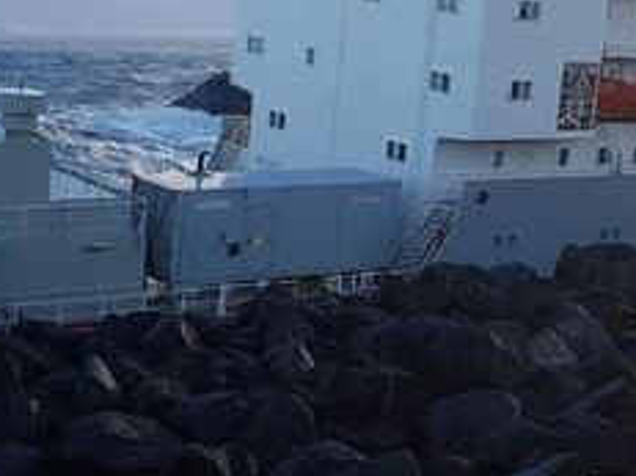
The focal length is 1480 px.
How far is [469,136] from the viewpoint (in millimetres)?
23066

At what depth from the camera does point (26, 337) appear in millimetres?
18118

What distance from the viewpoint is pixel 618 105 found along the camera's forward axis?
2598 centimetres

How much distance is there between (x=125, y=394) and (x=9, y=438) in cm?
202

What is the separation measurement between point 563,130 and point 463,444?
10.5 metres

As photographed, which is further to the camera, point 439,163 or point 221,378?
point 439,163

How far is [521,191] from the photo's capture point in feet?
76.7

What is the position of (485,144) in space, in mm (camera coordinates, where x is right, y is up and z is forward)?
(2718, 1521, 23899)

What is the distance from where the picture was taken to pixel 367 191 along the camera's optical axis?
22.5 m

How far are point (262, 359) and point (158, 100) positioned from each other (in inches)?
1872

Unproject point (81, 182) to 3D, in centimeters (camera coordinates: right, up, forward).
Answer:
(-360, 84, 2237)

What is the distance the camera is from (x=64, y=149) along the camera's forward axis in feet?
125

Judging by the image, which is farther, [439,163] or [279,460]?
[439,163]

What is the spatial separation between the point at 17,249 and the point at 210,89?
41.7 feet

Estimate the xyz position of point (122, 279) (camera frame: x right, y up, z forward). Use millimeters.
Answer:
(-2679, -562, 20218)

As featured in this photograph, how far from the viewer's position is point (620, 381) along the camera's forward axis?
16.4 meters

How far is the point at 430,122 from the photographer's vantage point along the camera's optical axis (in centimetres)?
2338

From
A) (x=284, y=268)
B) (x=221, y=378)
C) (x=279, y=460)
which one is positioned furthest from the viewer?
(x=284, y=268)

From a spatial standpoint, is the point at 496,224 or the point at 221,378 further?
the point at 496,224

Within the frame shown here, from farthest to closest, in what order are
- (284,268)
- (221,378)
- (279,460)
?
(284,268) > (221,378) > (279,460)

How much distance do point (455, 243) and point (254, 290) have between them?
330 centimetres

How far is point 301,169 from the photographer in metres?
24.8

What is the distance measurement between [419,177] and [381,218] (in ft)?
3.99
